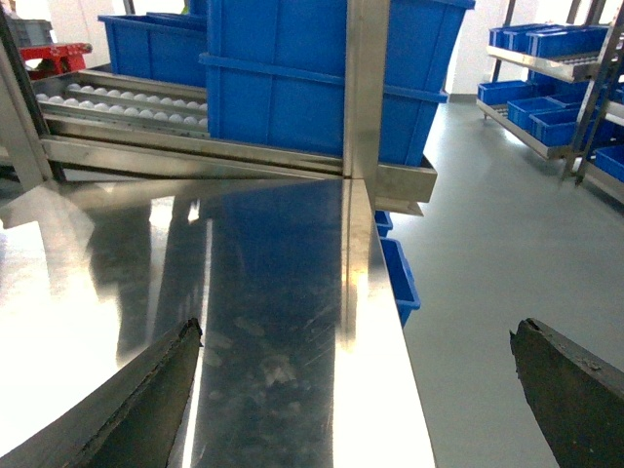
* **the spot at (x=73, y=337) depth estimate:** 38.3 centimeters.
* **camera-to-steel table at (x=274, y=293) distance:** 45.0 centimeters.
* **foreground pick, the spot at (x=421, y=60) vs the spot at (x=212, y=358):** The spot at (x=212, y=358).
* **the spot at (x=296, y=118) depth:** 79.3 centimeters.
